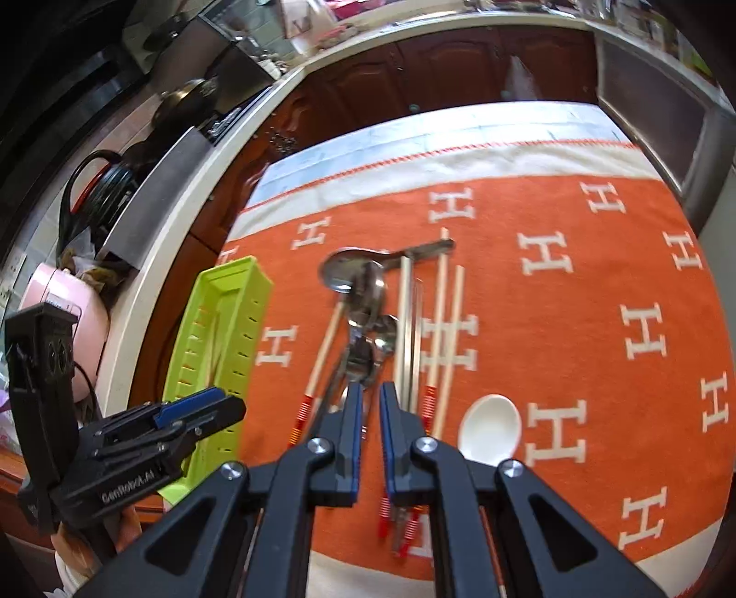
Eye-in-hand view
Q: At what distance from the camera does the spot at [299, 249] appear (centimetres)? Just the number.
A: 33.5
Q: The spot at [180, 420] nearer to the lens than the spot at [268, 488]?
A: no
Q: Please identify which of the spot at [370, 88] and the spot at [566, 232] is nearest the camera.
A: spot at [566, 232]
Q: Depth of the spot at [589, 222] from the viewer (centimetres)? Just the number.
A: 19.6
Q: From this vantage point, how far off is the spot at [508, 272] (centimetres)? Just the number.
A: 21.5
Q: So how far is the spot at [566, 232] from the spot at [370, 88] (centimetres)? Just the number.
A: 97.9
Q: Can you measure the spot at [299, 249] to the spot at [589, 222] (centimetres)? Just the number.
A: 32.8
